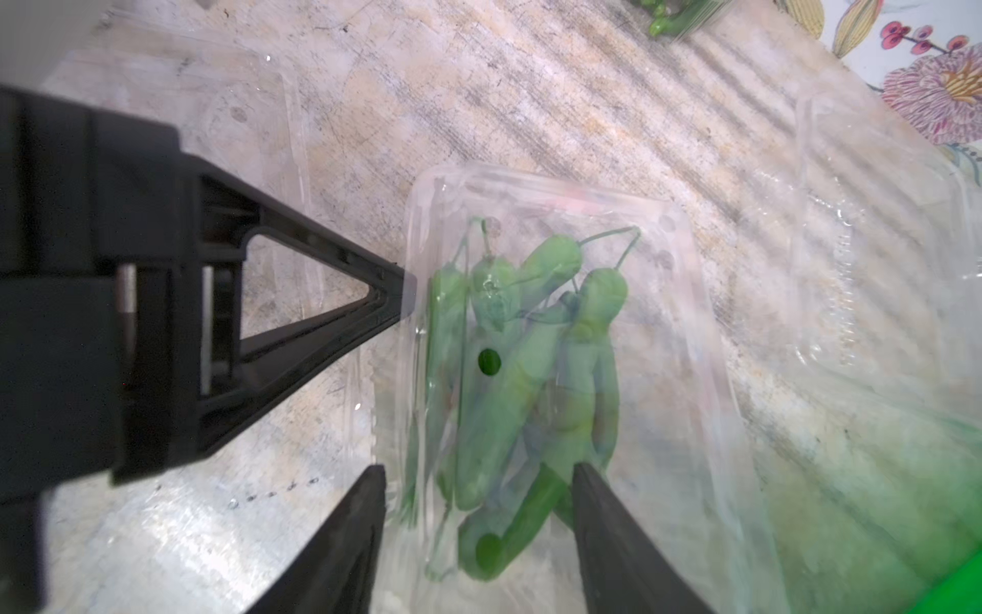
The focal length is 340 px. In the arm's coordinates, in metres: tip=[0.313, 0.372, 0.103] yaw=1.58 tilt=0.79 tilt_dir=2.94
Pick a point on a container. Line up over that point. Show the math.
Container: pixel (666, 389)
Going straight down, the gripper lands at: (445, 451)
Error right in the picture ≈ 0.138 m
Error up in the picture ≈ 0.032 m
Picture right, in the arm's axes = (cos(yaw), sin(yaw)) = (cos(1.58), sin(1.58)) = (-0.009, 1.000)
Picture up, in the arm's axes = (-sin(yaw), cos(yaw)) = (-1.000, -0.009)
Move = error right * picture right + error up * picture up = 0.138 * (-0.009, 1.000) + 0.032 * (-1.000, -0.009) = (-0.033, 0.138) m
New position = tip + move = (0.313, 0.372) + (-0.033, 0.138) = (0.280, 0.510) m
Distance to move = sqrt((-0.033)^2 + 0.138^2) = 0.142 m
Lined up before the move (within 0.02 m)? 0.142 >= 0.02, so no
